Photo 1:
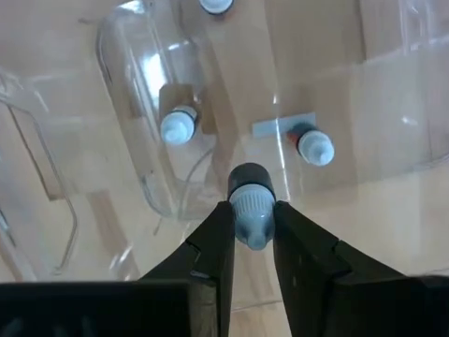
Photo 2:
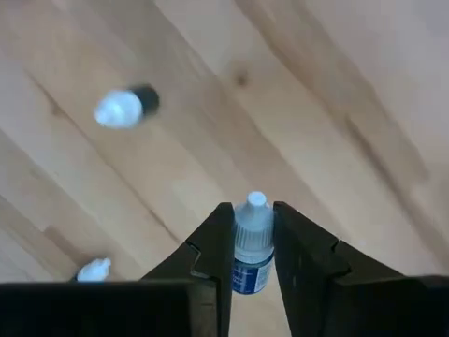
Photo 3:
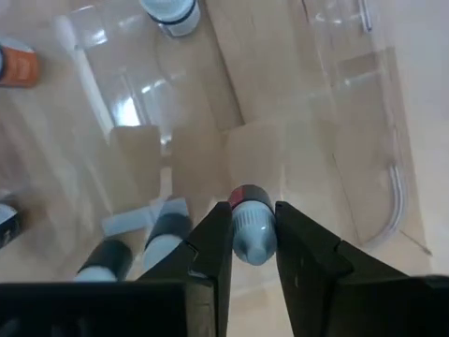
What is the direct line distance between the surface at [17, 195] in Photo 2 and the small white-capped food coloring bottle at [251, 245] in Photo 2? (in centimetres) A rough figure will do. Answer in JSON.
{"estimate_cm": 20}
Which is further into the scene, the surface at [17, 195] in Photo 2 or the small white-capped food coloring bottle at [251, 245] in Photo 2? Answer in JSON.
{"estimate": "surface at [17, 195] in Photo 2"}
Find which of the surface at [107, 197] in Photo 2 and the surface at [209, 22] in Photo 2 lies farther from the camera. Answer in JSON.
{"estimate": "surface at [107, 197] in Photo 2"}
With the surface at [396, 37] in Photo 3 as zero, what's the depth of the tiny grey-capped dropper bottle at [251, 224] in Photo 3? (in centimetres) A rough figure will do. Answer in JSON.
{"estimate_cm": -4}
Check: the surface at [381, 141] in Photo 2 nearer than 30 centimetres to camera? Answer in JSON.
{"estimate": true}
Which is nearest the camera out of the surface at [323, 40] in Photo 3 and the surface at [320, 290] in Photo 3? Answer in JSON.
{"estimate": "surface at [320, 290] in Photo 3"}
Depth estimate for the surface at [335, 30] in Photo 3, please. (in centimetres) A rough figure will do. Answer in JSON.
{"estimate_cm": 13}
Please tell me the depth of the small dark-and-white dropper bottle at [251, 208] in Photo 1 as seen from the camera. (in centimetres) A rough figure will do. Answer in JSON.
{"estimate_cm": 10}
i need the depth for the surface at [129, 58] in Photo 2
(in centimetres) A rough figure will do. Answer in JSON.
{"estimate_cm": 17}
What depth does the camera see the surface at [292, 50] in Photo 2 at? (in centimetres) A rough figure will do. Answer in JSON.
{"estimate_cm": 16}
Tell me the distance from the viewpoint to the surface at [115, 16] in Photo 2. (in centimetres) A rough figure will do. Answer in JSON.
{"estimate_cm": 17}
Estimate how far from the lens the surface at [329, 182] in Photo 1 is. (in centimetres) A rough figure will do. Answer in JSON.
{"estimate_cm": 21}
